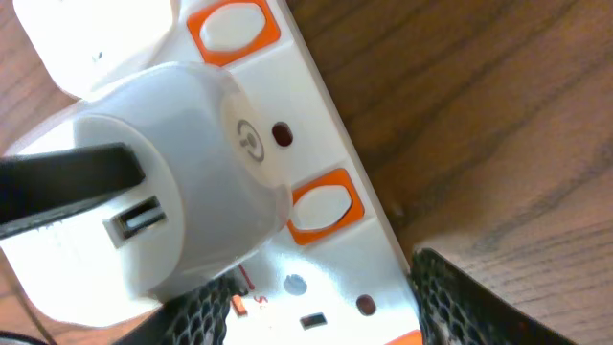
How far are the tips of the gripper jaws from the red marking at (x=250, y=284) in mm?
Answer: 16 millimeters
